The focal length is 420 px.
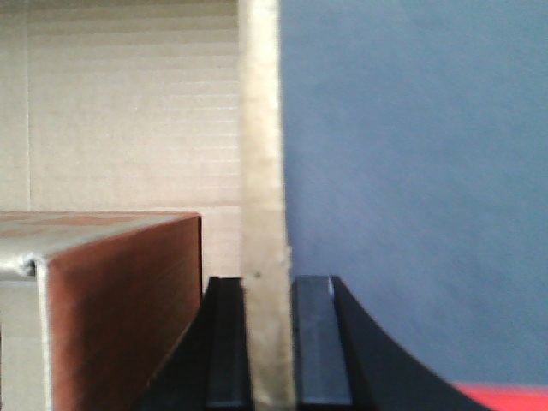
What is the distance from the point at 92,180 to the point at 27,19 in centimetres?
11.0

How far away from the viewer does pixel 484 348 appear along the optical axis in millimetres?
410

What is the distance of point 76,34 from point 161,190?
0.361ft

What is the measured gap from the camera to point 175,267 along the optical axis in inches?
7.97

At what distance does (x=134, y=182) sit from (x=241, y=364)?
8.25 inches

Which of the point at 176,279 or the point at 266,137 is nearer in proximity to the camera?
the point at 266,137

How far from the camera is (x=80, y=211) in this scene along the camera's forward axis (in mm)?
260

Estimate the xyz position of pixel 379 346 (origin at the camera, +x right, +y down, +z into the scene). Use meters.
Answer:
(0.019, 0.028, 0.078)

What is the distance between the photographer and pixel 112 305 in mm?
134

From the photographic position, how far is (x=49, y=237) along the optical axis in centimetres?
13.3

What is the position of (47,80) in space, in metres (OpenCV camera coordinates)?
(-0.142, -0.069, 0.269)

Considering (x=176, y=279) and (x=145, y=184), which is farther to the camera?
(x=145, y=184)

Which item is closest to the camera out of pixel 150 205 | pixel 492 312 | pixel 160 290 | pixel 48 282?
pixel 48 282

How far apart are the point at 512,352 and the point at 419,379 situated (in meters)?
0.425

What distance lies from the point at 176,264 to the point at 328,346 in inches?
5.34

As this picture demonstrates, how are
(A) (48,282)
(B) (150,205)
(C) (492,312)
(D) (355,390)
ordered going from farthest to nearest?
(C) (492,312), (B) (150,205), (A) (48,282), (D) (355,390)

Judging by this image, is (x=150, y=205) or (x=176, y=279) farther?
(x=150, y=205)

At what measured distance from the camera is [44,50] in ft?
0.882

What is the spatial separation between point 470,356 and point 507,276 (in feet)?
0.290

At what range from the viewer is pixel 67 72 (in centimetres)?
26.8

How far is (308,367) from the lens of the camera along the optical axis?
78mm

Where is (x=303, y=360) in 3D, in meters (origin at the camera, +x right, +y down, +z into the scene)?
(0.005, 0.032, 0.080)

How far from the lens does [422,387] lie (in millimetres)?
68
